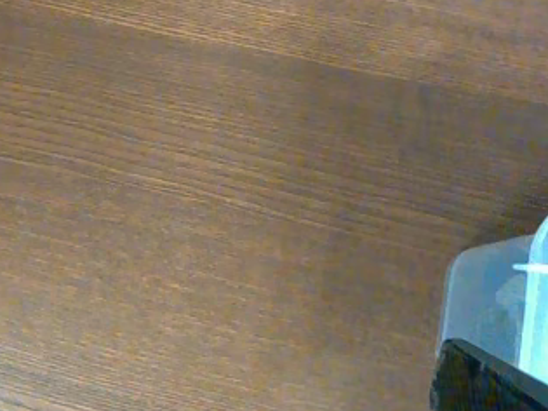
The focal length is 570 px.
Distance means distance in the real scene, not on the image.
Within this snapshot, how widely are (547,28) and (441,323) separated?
7.82 inches

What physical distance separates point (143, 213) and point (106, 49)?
0.376 ft

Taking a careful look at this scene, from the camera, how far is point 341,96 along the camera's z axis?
1.236ft

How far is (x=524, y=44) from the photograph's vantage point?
1.279 feet

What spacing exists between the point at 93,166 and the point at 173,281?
0.300 ft

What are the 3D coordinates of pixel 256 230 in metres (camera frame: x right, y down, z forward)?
(-0.012, 0.016, 0.364)

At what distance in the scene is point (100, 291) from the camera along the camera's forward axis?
352 mm

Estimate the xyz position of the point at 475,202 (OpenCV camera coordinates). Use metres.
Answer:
(0.121, -0.002, 0.378)

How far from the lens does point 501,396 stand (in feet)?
0.281

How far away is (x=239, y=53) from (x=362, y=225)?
13.7 cm

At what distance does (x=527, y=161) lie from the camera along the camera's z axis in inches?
15.09

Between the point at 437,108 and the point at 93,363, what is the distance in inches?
10.69

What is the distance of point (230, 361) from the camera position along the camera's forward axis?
0.356m

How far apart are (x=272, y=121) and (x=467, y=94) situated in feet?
0.405

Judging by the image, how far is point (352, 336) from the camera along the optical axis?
14.35 inches

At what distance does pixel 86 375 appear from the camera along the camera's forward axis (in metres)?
0.347

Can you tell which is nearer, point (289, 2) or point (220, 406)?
point (220, 406)

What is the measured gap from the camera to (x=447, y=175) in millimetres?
378

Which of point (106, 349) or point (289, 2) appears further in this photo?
point (289, 2)

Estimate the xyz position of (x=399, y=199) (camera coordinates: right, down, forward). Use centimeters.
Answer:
(7.5, -0.4, 37.4)
